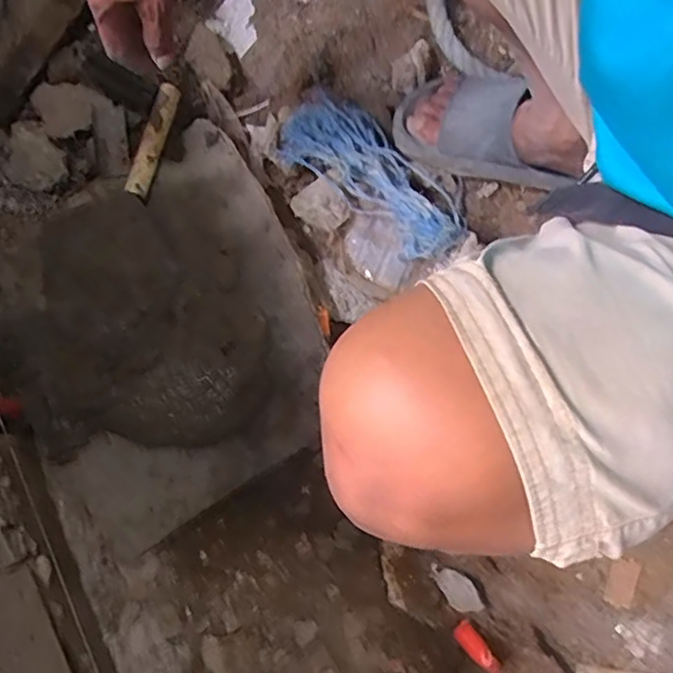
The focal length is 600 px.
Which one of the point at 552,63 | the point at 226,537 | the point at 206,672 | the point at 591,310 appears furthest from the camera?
the point at 226,537

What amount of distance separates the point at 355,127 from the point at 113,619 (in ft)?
1.97

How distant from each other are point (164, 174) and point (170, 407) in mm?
281

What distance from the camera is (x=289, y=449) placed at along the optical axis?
2.086 feet

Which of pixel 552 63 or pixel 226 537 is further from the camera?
pixel 226 537

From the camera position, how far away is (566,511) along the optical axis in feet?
0.90

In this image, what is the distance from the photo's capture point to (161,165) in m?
0.71

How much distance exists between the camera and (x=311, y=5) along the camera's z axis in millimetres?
813

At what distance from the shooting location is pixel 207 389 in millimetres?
624

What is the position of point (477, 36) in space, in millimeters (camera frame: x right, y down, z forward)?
(181, -387, 798)

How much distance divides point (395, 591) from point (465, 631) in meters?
0.08

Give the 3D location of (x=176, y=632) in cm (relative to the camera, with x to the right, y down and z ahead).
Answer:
(-16.3, 30.2, 60.2)

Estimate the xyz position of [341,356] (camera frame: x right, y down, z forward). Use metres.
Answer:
(0.002, 0.009, 0.285)

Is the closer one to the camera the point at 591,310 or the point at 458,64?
the point at 591,310

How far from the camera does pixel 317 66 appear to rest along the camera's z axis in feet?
2.54

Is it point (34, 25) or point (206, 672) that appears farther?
point (34, 25)

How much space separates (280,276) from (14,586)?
1.289ft

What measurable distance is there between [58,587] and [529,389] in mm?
493

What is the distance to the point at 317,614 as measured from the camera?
2.073 feet

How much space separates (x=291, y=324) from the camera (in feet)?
2.09

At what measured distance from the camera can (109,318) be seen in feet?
2.06

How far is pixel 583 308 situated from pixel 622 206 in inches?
5.71

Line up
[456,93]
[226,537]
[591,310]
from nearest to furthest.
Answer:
[591,310]
[226,537]
[456,93]
